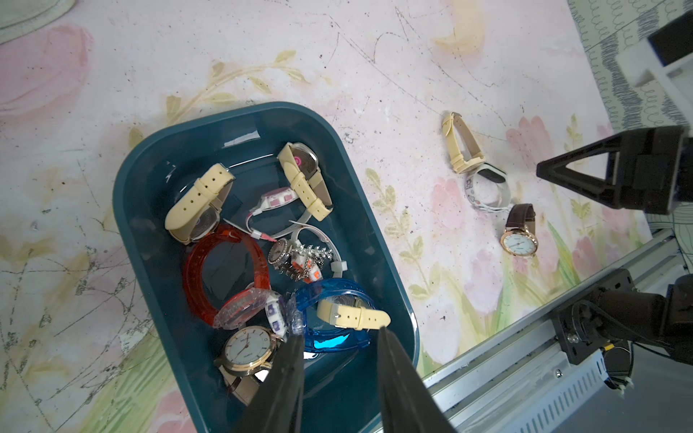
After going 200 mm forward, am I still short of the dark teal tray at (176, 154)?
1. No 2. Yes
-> 1
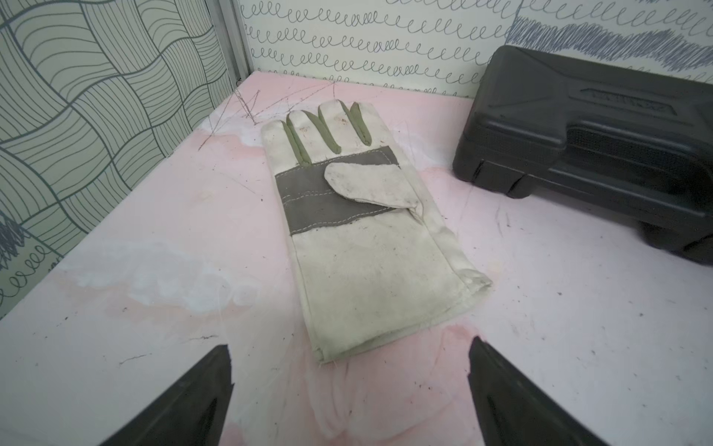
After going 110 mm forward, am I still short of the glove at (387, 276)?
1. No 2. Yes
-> 1
